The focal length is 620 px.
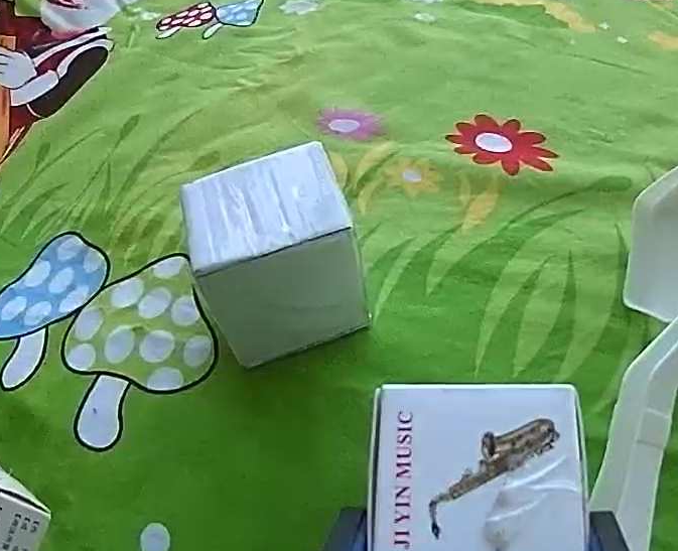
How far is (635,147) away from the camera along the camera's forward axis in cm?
21.2

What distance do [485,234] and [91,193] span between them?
0.517 feet

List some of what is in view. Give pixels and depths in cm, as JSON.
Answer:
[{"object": "plain white cube box", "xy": [274, 252], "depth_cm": 14.5}, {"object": "saxophone", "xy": [478, 484], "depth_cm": 10.7}]

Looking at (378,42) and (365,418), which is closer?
(365,418)

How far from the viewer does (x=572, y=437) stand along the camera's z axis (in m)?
0.109

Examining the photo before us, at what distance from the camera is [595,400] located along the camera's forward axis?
0.506 feet

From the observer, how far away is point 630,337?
0.536 ft

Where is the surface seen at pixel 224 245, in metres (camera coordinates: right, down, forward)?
(-0.028, -0.008, 0.147)

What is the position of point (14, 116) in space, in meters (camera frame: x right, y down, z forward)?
(-0.176, -0.088, 0.292)

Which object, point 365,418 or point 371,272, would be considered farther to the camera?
point 371,272

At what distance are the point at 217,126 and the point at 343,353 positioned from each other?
0.124 meters

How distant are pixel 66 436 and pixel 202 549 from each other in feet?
0.191

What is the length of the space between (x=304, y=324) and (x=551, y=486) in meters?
0.084

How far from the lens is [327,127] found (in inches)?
9.33

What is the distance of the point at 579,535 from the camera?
97 mm

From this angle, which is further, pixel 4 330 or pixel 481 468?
pixel 4 330

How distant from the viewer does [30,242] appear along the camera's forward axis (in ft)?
0.757

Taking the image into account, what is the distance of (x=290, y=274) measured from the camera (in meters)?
0.152
